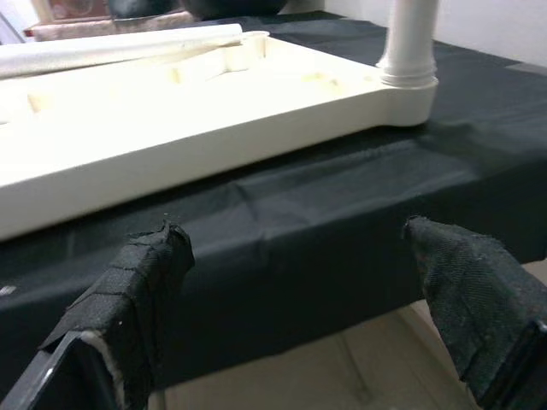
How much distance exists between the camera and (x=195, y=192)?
23.0cm

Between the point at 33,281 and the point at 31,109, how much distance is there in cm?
28.7

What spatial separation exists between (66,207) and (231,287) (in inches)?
4.64

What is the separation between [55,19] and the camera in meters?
1.027

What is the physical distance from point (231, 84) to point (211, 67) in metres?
0.043

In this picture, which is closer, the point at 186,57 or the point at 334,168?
the point at 334,168

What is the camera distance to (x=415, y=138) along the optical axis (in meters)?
0.275

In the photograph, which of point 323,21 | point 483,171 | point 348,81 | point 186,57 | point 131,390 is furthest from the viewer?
point 323,21

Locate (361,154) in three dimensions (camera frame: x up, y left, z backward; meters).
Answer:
(0.037, -0.065, -0.258)

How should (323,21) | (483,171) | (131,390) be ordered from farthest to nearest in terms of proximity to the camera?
(323,21) > (483,171) > (131,390)

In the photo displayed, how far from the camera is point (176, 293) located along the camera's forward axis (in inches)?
3.59

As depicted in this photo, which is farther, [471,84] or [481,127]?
[471,84]

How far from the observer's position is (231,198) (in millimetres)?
220

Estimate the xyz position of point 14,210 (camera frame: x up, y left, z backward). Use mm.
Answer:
(-4, 151, -201)

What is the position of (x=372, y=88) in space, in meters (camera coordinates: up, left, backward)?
(0.097, -0.083, -0.291)

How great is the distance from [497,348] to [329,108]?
0.705 feet

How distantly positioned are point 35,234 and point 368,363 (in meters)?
0.805

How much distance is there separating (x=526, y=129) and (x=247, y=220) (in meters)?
0.245

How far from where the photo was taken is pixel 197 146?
0.750ft

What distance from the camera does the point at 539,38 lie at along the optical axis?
44.8 cm

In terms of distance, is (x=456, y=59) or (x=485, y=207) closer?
(x=485, y=207)

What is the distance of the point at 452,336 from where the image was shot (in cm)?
8.0

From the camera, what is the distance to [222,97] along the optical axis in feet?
1.274
